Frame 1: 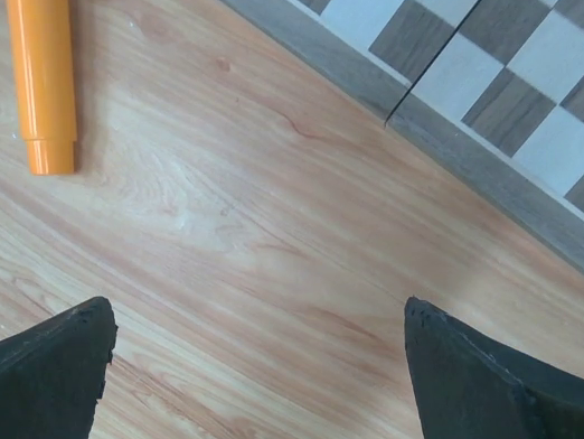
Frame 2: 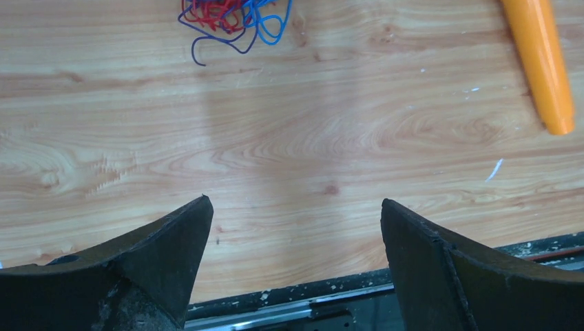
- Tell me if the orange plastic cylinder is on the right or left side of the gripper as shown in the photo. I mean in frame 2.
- right
